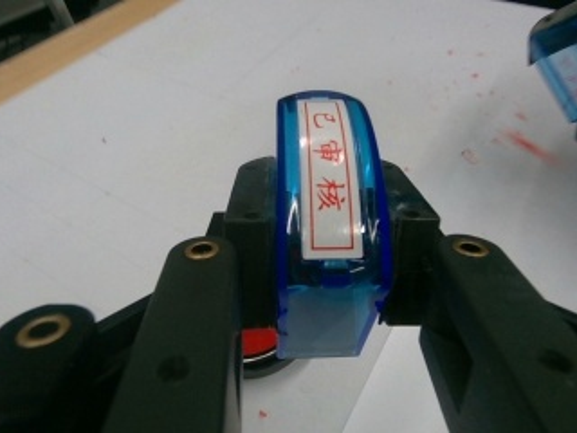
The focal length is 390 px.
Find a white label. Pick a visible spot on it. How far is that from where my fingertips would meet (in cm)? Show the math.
Where the fingertips would meet: pixel (313, 200), depth ≈ 10.8 cm
White label: pixel (330, 222), depth ≈ 7.9 cm
Forward = object depth - fingertip depth = 7.9 - 10.8 = -2.9 cm
Right of the fingertips ≈ 0.2 cm
Down from the fingertips ≈ 0.6 cm
Total distance = sqrt(forward^2 + right^2 + down^2) = sqrt((-2.9)^2 + 0.2^2 + 0.6^2) = 3.0 cm
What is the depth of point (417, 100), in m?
0.309
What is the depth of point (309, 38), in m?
0.371
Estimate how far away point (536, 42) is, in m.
0.198
